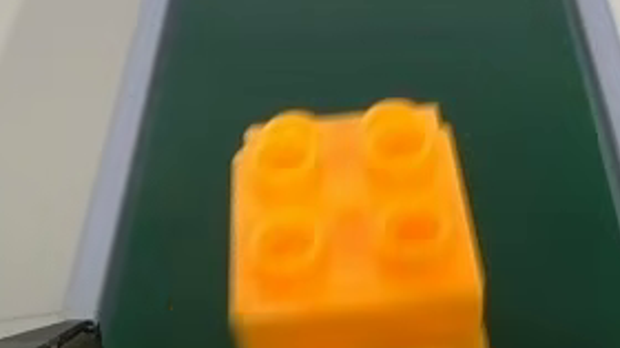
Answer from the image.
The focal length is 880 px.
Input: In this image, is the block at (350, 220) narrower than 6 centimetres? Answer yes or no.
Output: Yes.
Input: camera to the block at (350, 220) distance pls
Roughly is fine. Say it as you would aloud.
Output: Eleven centimetres.
